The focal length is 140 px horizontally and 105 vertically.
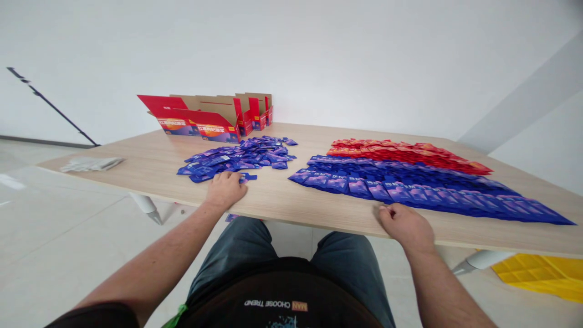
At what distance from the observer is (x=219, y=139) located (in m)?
0.78

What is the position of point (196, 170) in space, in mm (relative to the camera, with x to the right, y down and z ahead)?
(-326, 29, 499)

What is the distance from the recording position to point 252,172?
21.64 inches

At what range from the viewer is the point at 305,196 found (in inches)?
17.69

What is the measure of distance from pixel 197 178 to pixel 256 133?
0.72 meters

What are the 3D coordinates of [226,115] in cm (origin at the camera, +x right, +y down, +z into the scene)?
(-39.1, -40.7, 88.0)

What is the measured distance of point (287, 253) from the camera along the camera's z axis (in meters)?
0.90

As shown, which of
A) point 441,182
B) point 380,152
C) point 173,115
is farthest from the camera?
point 173,115

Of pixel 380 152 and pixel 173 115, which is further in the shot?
pixel 173 115

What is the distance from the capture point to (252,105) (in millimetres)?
876

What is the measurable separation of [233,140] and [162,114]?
16.67 inches

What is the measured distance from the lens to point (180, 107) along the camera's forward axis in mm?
720

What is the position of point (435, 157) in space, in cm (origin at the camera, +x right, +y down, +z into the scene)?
(62.4, -3.8, 60.2)

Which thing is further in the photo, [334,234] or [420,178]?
[334,234]

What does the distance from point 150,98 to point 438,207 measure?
4.230ft

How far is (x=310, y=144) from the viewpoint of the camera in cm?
81.6

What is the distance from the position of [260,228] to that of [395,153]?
71.1cm

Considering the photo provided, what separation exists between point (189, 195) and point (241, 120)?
0.60 meters

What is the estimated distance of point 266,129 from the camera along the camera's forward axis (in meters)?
1.17

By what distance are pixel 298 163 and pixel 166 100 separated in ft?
2.52

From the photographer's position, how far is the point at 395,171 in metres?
0.53

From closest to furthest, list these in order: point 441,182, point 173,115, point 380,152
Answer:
1. point 441,182
2. point 380,152
3. point 173,115
